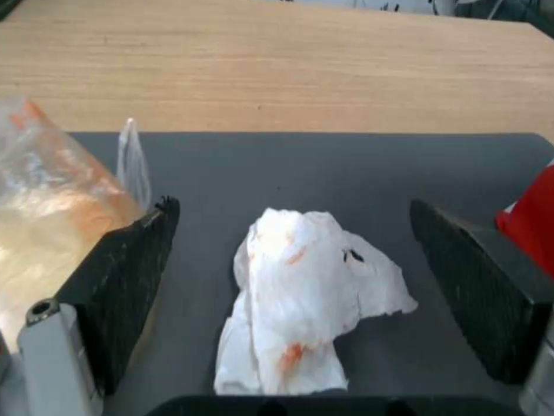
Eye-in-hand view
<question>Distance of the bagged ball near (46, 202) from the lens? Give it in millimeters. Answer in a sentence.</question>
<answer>The camera sees the bagged ball near (46, 202) at a depth of 104 millimeters.</answer>
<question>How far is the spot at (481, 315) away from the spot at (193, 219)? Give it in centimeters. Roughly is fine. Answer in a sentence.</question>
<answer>The Euclidean distance from the spot at (481, 315) to the spot at (193, 219) measures 15 centimeters.</answer>
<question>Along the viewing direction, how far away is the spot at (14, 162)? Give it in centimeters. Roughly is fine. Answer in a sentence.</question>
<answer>The spot at (14, 162) lies at roughly 11 centimeters from the camera.</answer>
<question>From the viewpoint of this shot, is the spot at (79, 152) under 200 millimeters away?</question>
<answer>yes</answer>
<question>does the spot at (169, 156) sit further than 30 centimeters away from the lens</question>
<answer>no</answer>
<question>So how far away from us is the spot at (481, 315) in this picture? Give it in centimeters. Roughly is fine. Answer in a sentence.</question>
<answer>The spot at (481, 315) lies at roughly 9 centimeters from the camera.</answer>
